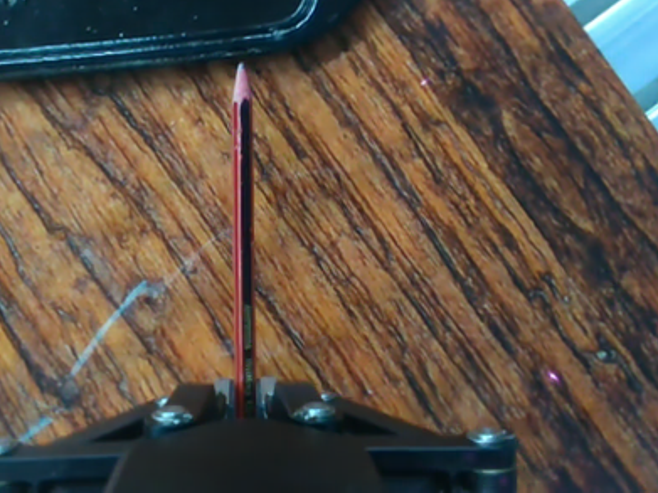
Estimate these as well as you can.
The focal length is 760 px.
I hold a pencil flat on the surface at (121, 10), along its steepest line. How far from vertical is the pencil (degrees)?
86°
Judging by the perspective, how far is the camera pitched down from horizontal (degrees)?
83°
